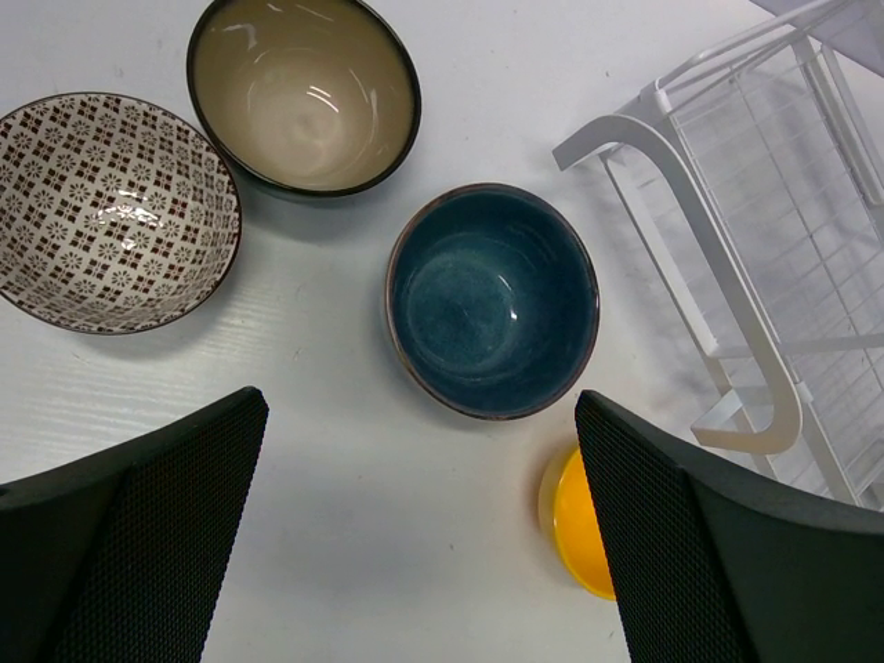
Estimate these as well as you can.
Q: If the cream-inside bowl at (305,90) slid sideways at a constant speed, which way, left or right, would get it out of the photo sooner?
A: left
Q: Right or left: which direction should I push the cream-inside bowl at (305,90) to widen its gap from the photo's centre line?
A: left
